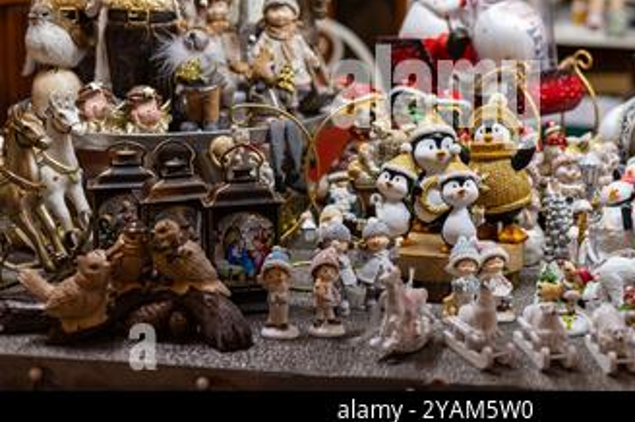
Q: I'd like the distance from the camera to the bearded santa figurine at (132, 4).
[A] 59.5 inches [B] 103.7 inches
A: A
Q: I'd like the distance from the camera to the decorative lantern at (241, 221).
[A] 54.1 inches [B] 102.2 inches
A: A
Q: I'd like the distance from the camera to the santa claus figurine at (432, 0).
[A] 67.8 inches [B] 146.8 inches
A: A
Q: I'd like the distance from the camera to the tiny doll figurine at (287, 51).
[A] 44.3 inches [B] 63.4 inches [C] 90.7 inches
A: B
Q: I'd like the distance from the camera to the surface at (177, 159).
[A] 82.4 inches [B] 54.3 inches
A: B
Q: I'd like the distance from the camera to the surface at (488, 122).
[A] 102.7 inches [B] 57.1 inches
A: B
